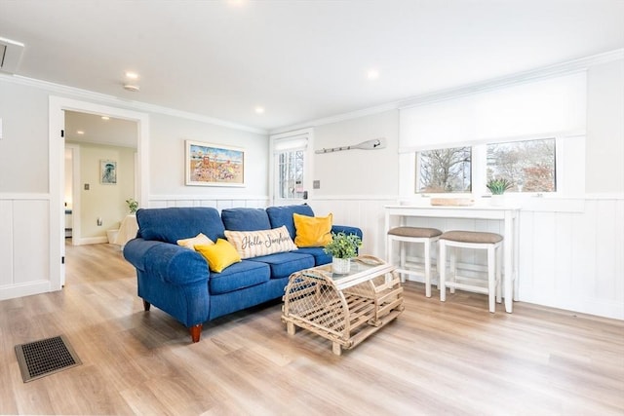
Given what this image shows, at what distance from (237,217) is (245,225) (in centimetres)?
12

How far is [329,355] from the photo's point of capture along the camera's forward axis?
198 centimetres

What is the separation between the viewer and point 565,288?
280cm

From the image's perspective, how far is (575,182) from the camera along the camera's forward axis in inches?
109

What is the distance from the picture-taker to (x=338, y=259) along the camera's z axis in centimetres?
238

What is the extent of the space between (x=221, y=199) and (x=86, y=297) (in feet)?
7.17

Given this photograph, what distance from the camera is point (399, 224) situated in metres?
3.85

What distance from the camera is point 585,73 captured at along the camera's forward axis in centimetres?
271

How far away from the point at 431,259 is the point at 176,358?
2.84m

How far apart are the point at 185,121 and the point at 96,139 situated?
3333mm

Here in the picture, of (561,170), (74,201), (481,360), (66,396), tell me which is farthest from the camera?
(74,201)

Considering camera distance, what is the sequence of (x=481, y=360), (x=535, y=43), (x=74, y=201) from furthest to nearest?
(x=74, y=201) > (x=535, y=43) > (x=481, y=360)

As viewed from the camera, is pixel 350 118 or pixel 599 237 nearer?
pixel 599 237

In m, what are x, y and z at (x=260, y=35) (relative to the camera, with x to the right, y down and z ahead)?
(-0.39, -1.30, 2.30)

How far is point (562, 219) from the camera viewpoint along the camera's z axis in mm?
2820

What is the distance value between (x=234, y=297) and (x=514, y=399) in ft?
6.09

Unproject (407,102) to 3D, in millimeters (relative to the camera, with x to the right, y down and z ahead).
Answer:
(1172, -1298, 3754)

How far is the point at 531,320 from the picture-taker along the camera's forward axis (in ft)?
8.39

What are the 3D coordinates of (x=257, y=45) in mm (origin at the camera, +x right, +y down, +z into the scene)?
(-435, -1308, 2445)

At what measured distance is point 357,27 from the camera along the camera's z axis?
220 centimetres

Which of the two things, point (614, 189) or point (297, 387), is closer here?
point (297, 387)

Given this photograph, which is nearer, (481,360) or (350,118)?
(481,360)

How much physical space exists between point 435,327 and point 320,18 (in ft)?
8.02
